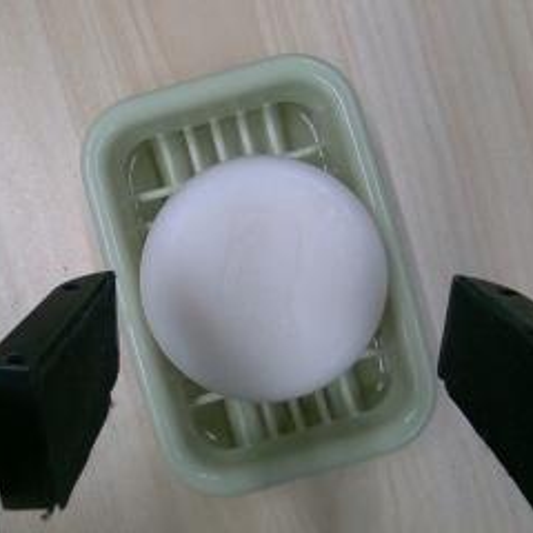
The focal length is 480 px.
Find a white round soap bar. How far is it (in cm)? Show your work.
Pixel: (263, 260)
Edges: (177, 366), (350, 193)
Size in the image = sqrt((350 - 177)^2 + (366 - 193)^2) = 245 px
Actual size: about 6.2 cm
Distance = focal length * actual size / size in the image = 480 * 6.2 / 245 = 12.1 cm
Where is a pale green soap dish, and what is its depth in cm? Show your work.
Pixel: (274, 107)
Edges: (205, 79), (316, 472)
Size in the image = sqrt((316 - 205)^2 + (472 - 79)^2) = 408 px
Actual size: about 12.1 cm
Distance = focal length * actual size / size in the image = 480 * 12.1 / 408 = 14.2 cm
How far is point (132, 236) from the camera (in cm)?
14.5
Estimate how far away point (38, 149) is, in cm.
17.5
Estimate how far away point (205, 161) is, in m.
0.158
